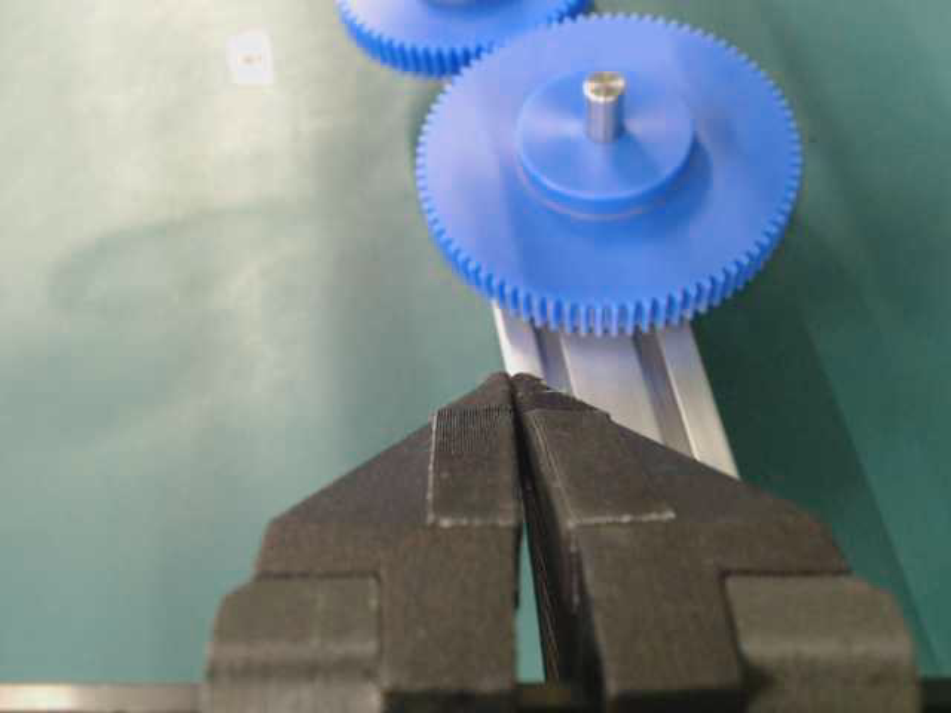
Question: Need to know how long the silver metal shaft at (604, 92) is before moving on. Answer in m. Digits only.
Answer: 0.020

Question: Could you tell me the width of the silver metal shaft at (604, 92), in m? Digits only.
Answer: 0.011

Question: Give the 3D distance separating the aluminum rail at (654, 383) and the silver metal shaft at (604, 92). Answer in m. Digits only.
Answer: 0.094

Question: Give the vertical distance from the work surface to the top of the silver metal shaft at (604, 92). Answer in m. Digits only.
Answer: 0.084

